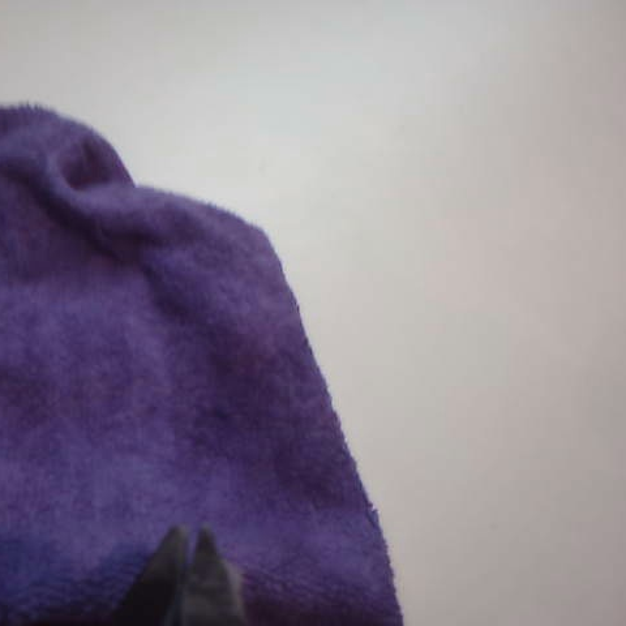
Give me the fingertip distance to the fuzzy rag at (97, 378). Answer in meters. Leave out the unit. 0.096
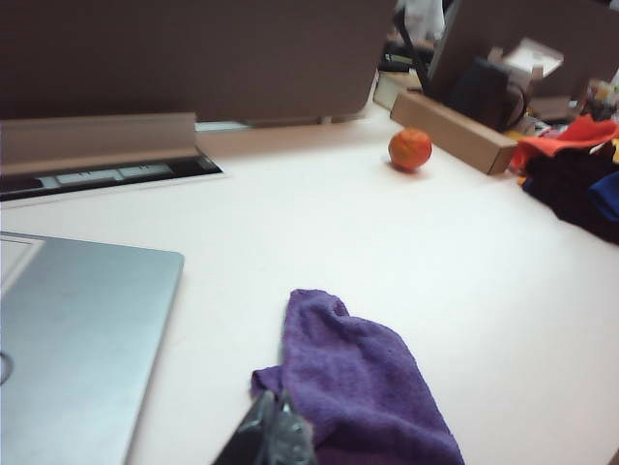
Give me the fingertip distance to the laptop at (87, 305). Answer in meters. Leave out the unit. 0.344
